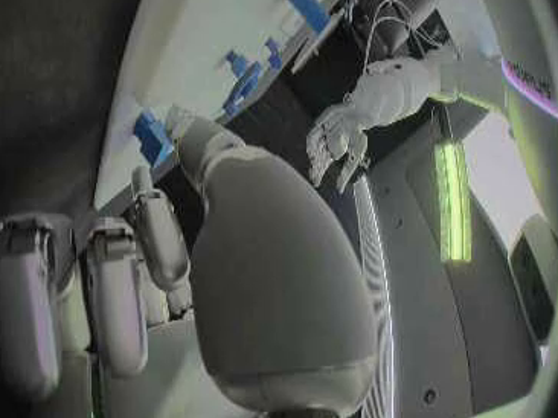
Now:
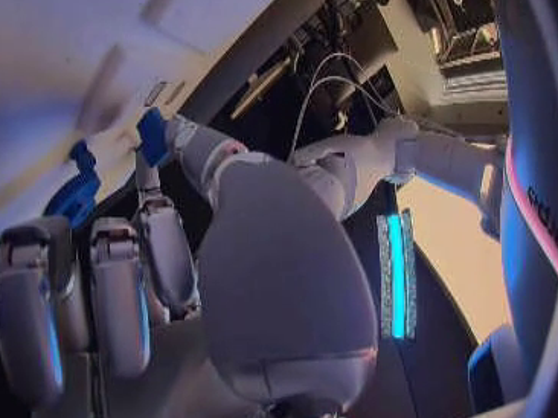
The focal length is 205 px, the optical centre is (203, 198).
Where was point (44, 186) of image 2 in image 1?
[251, 57]
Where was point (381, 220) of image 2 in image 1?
[438, 149]
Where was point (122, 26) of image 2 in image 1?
out of view
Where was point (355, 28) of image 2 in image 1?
out of view
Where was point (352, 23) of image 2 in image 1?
out of view
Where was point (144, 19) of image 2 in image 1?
out of view
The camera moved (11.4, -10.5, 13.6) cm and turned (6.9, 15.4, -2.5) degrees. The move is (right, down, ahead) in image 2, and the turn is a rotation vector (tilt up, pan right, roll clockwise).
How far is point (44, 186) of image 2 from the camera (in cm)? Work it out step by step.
In image 1: (251, 57)
Lens distortion: too large to triangulate
Depth by eye: about 12.2 cm
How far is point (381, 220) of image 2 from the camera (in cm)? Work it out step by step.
In image 1: (438, 149)
Lens distortion: too large to triangulate
Depth by eye: about 54.5 cm
